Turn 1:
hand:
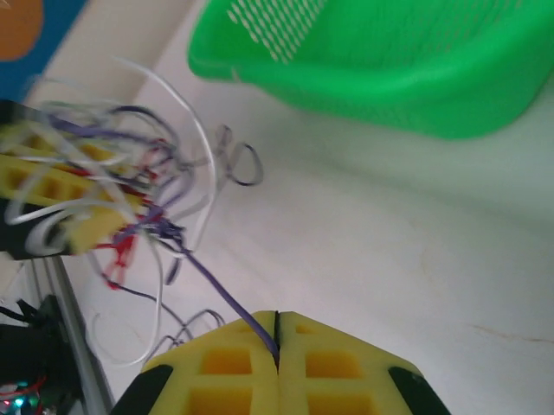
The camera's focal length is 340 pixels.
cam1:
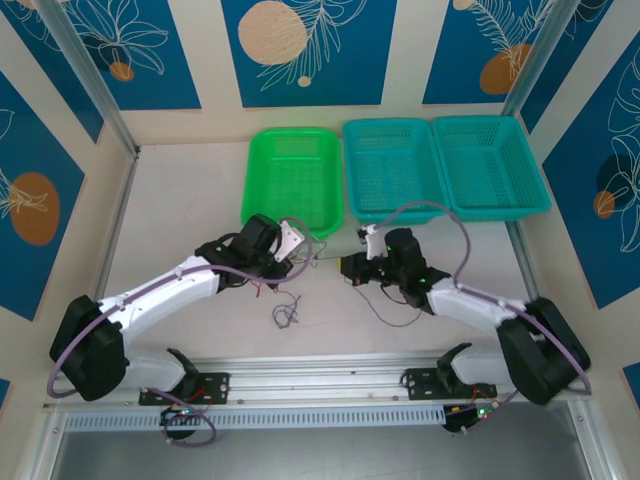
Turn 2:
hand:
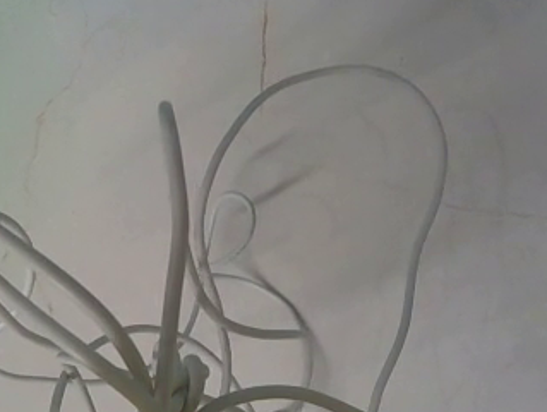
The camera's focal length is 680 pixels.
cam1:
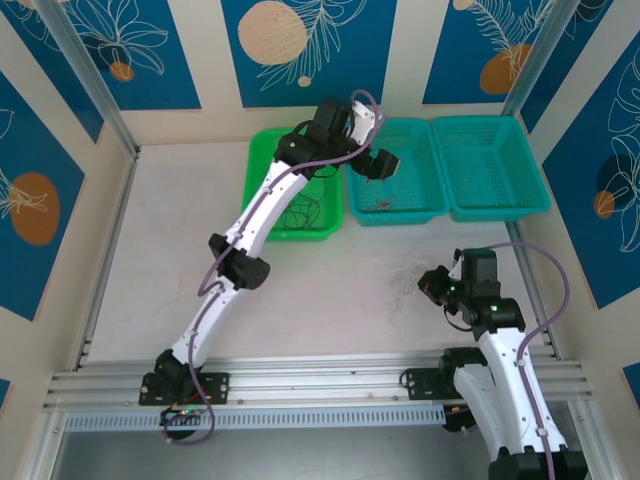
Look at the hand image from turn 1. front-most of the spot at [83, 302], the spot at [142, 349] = the spot at [142, 349]
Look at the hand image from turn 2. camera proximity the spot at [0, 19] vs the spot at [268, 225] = the spot at [268, 225]
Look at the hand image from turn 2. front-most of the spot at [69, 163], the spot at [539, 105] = the spot at [539, 105]
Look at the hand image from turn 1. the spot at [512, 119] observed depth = 0.183 metres
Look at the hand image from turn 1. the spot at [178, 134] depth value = 0.445 metres
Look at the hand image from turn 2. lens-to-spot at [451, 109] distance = 0.185 metres
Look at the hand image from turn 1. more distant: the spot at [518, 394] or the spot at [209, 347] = the spot at [518, 394]
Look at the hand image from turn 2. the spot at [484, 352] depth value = 0.182 metres
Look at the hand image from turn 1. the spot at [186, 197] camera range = 0.370 metres
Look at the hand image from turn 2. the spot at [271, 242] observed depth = 0.212 metres
